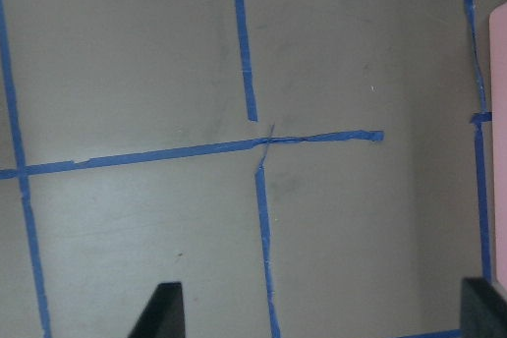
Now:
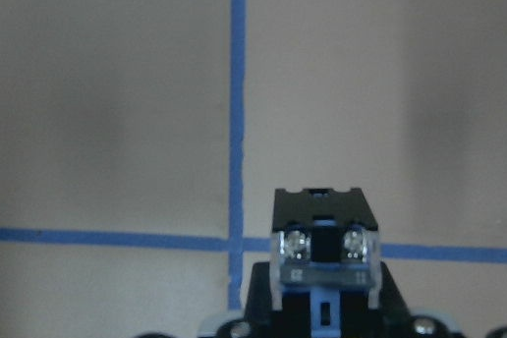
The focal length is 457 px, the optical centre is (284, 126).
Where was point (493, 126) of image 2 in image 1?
[170, 75]
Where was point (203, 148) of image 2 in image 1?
out of view
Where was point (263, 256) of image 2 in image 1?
[43, 176]
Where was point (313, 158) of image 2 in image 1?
[64, 110]
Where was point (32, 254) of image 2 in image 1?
out of view
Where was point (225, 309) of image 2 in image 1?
[24, 214]
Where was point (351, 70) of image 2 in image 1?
[79, 51]
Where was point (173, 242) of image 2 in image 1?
out of view
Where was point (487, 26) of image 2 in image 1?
[157, 14]
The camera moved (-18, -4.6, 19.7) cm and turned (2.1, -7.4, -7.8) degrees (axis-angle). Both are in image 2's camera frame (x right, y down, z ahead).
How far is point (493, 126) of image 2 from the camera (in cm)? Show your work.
Match in image 1: (170, 75)
Lens distortion: small
Corrected for the turn = (170, 75) rotated by (-2.1, 7.4, 7.8) degrees = (238, 82)
Parallax in x = 238 - 493 = -255 px
Pixels from centre = 238 - 284 = -46 px
Depth = (focal length * move right - pixels from centre * move ahead) / parallax = (457 * (-18) - (-46) * 19.7) / (-255) = (-8226 - (-906.2)) / (-255) = -7319.8 / (-255) = 28.7 cm
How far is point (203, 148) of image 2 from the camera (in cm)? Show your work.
Match in image 1: out of view, so can't triangulate
Depth ~ 30.5 cm
